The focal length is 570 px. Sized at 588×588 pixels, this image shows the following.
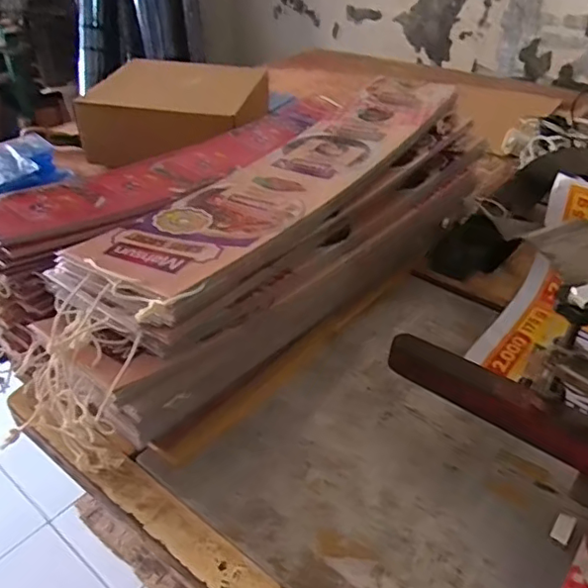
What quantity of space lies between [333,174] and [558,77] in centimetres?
136.7

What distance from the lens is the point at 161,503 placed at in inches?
18.07

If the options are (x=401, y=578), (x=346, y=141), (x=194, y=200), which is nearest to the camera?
(x=401, y=578)

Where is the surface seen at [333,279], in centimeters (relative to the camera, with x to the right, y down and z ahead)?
(4.3, -1.6, 62.7)

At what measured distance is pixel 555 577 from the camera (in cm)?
41.2

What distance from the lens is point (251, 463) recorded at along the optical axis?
1.603 feet

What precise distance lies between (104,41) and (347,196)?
6.374ft

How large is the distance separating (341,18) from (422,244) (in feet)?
5.28

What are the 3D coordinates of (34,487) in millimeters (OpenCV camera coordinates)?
(-710, 529, 1548)

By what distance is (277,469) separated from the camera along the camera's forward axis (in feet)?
1.60

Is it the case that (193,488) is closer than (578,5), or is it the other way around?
(193,488)

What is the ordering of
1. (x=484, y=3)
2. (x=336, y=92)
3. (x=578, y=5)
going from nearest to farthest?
(x=336, y=92), (x=578, y=5), (x=484, y=3)

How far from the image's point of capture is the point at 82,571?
1.37 m

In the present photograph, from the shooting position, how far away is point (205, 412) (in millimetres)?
521

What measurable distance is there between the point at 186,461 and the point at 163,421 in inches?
1.60

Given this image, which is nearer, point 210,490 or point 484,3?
point 210,490

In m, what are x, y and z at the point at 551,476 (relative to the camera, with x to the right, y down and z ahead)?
(0.220, 0.156, 0.483)

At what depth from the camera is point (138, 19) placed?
210.7cm

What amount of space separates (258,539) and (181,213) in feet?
0.98

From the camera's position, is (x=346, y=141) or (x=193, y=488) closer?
(x=193, y=488)

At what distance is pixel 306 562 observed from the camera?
16.54 inches

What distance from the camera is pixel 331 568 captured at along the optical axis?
0.41m

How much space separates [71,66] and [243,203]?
2.00 m
